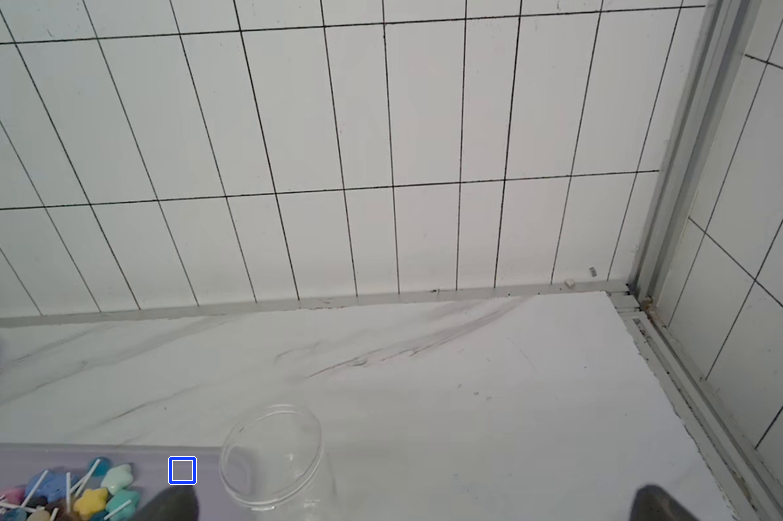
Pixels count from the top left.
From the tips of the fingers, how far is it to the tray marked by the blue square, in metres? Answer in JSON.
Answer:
{"answer_m": 0.382}
